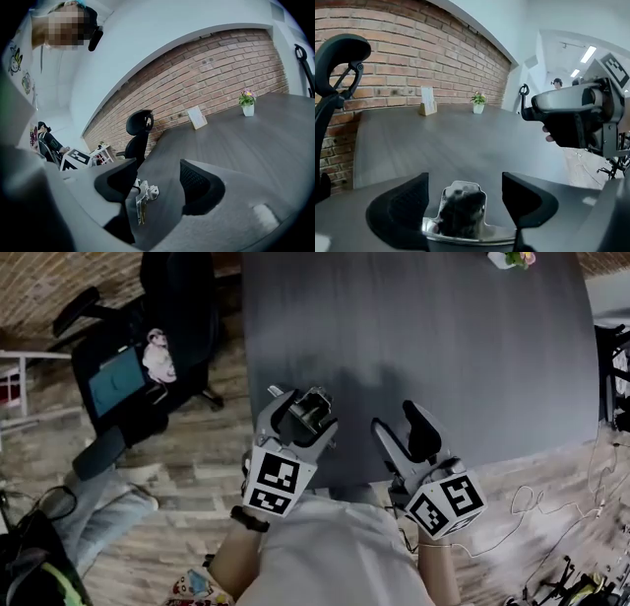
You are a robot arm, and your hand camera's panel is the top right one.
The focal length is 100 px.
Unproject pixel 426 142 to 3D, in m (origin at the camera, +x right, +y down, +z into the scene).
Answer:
(-0.129, 0.045, 0.269)

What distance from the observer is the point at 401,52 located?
40.6cm

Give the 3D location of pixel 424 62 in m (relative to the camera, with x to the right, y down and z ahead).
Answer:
(-0.289, -0.395, 0.536)

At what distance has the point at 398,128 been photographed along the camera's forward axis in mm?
299

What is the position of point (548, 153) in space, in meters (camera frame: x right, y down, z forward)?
(0.287, 0.103, 0.334)

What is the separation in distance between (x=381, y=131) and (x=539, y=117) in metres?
0.43

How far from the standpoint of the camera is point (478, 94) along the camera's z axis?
644mm

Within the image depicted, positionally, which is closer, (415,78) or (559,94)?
(559,94)

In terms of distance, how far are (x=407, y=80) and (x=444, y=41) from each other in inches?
14.52

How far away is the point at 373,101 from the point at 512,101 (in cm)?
162.6

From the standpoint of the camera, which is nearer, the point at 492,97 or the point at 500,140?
the point at 500,140

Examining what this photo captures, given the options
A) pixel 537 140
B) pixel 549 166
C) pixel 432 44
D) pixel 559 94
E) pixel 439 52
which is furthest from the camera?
pixel 439 52

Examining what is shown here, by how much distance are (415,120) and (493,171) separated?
0.35m

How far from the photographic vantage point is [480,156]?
0.26 meters

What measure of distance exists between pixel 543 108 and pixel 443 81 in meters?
0.72

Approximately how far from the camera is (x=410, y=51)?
439mm

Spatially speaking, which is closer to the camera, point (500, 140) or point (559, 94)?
point (559, 94)

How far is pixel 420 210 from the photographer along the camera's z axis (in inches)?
2.95

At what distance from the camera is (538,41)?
112.8 centimetres

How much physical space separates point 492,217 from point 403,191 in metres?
0.13

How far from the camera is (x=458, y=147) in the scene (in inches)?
11.06

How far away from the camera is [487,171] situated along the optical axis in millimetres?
215

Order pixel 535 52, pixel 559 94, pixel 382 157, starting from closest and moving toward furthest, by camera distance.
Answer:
1. pixel 559 94
2. pixel 382 157
3. pixel 535 52
